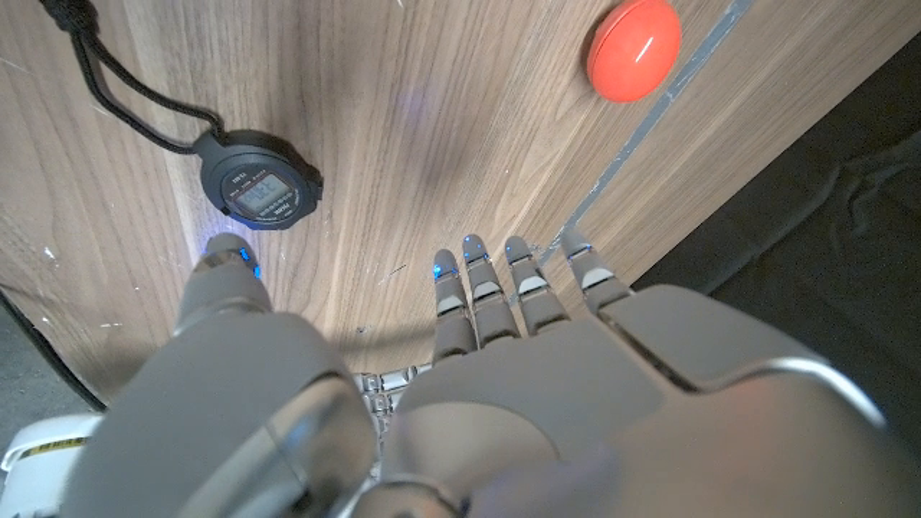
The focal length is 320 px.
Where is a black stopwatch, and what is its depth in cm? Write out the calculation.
Location: (261, 182)
Opposite edges: (257, 131), (257, 229)
Size in pixels = 229 − 131 = 98 px
Real size ≈ 6.1 cm
Distance = focal length × real size ÷ size in pixels = 320 × 6.1 ÷ 98 = 19.9 cm
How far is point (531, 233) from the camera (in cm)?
36.4
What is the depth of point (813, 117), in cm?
36.7
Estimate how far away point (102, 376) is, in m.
0.311
